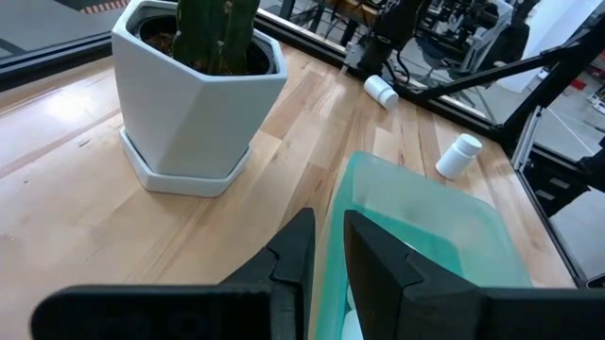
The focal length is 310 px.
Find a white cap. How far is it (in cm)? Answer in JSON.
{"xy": [469, 145], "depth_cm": 46.7}
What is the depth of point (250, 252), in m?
0.280
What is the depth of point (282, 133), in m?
0.441
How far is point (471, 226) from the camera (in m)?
0.369
